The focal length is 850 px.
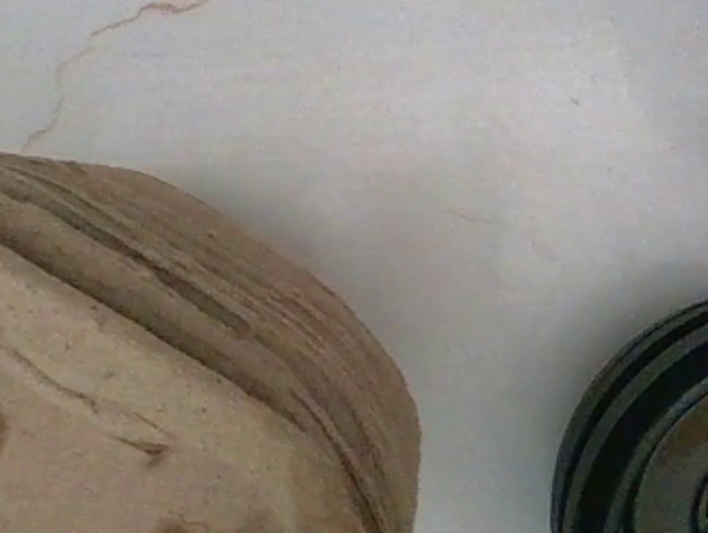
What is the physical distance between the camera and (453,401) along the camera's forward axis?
0.616 feet

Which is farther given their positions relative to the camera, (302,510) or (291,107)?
(291,107)

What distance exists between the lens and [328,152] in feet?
0.613

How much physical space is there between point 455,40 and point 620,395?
0.082m

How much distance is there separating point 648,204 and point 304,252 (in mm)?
74

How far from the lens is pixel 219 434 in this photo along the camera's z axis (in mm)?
86

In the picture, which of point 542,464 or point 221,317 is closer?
point 221,317

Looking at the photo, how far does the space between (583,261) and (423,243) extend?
34 millimetres

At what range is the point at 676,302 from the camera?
0.182 m

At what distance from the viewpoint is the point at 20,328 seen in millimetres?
86

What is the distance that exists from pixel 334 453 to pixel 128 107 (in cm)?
12.3

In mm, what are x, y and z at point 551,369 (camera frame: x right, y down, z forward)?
(43, 23, 185)

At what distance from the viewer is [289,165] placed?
188 mm

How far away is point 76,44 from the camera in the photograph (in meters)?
0.190

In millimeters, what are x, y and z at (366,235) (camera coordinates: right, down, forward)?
(3, -7, 187)

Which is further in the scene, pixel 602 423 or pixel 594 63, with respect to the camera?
pixel 594 63

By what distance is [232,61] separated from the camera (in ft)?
0.614

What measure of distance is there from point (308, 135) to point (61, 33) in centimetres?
6.0

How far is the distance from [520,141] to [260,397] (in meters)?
0.112

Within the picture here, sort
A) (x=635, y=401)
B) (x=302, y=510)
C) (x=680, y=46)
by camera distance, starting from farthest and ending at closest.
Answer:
(x=680, y=46) > (x=635, y=401) > (x=302, y=510)

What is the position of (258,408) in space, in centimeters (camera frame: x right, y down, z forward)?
(-1.0, 1.4, 8.6)

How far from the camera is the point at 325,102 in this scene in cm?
18.6

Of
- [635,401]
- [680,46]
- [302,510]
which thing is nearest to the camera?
[302,510]
